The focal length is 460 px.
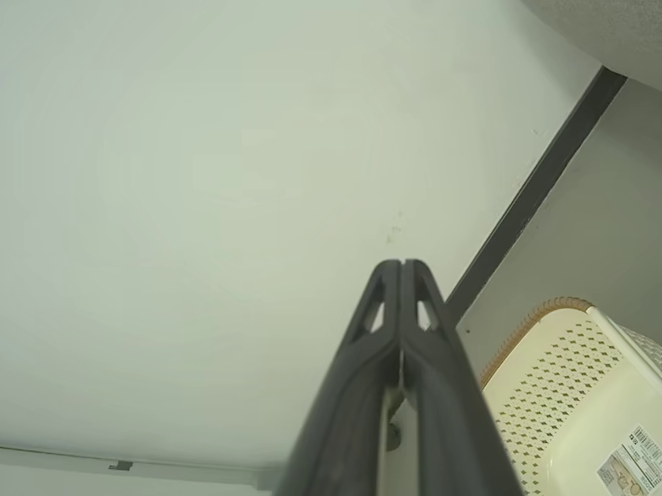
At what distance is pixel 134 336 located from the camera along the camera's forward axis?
2.692 ft

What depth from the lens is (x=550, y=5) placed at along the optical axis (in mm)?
403

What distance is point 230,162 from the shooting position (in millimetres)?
656

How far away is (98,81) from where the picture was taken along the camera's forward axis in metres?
0.585

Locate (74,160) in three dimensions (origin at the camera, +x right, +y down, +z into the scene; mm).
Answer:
(-315, -109, 637)

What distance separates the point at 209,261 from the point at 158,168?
16.2cm

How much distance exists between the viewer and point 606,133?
24.30 inches

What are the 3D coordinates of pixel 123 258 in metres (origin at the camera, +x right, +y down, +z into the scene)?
(-0.298, 0.016, 0.731)

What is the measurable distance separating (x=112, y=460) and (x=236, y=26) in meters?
0.858

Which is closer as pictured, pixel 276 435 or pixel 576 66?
pixel 576 66

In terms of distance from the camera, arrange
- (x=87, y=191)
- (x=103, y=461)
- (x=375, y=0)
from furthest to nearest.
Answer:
(x=103, y=461) → (x=87, y=191) → (x=375, y=0)

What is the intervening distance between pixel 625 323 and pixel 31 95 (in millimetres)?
756

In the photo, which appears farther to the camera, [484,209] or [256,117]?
[484,209]

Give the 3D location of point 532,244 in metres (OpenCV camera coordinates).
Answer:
(0.330, -0.007, 0.713)

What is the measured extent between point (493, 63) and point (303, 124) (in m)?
0.268

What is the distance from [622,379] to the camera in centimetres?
48.8

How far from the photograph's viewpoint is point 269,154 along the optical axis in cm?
65.4

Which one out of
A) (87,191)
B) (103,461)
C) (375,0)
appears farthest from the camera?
(103,461)

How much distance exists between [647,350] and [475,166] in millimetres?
373

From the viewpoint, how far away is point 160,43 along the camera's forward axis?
565mm

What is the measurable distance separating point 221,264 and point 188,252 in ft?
0.162

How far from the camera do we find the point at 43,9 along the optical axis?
53.9 centimetres
